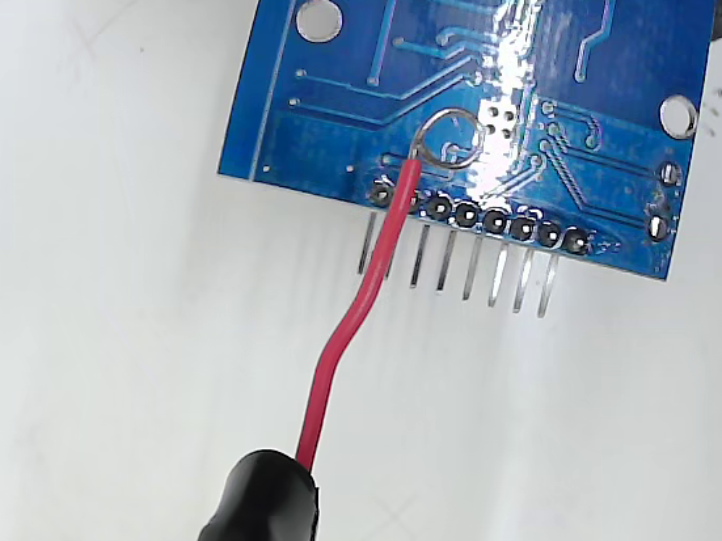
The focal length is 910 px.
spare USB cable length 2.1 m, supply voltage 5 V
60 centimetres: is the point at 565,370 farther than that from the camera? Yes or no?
no
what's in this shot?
A red wire with a bare looped end comes out of a black holder and reaches over a blue circuit board with a row of metal pins.
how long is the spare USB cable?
2.1 m
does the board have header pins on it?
Yes, there's a row of metal pins along one edge.
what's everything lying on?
a plain white surface
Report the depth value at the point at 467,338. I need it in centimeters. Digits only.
24.8
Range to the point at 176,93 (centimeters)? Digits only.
24.1
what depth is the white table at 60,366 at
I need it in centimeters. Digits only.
24.6
